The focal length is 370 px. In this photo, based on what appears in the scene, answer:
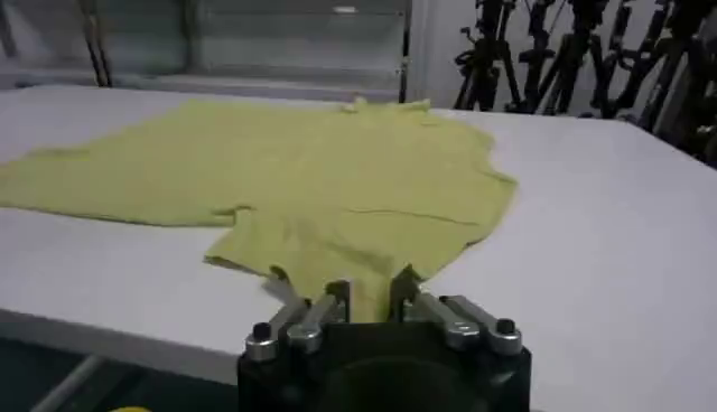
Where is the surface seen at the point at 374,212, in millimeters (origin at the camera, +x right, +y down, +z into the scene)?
(10, -1, 322)

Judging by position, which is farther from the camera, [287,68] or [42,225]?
[287,68]

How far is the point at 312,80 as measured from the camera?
1.29m

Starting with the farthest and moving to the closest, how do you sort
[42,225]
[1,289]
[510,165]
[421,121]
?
[421,121], [510,165], [42,225], [1,289]

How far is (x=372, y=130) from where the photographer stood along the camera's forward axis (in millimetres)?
545

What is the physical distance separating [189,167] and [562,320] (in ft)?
1.26

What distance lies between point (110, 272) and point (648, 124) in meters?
1.34

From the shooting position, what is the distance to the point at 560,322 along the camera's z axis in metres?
0.21

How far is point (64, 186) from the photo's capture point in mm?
360

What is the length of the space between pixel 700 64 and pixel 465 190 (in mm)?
1122

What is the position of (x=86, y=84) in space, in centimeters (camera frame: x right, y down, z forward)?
(-98.8, -46.0, 131.2)

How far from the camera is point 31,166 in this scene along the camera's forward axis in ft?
1.32

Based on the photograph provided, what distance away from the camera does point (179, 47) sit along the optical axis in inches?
58.83

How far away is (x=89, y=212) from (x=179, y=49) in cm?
145.0

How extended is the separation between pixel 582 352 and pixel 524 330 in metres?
0.03

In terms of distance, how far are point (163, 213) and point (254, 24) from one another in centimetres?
138.5

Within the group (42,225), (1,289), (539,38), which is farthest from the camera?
(539,38)

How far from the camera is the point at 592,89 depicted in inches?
49.37

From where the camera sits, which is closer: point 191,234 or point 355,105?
point 191,234

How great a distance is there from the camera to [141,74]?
1.29m

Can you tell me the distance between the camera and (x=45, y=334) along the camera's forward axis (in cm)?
21.8

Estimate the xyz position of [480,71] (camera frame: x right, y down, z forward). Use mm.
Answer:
(340, -412, 1073)

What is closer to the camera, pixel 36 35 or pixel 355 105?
pixel 355 105
